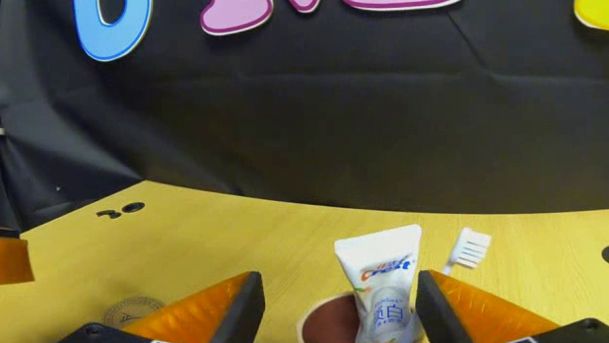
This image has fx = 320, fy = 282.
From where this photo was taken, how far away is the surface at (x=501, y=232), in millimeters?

357

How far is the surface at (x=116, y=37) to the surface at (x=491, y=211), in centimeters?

73.4

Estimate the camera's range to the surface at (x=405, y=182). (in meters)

0.444

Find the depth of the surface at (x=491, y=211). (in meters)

0.409

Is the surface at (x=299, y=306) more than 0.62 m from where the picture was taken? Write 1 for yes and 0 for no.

0

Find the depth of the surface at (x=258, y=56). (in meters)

0.412

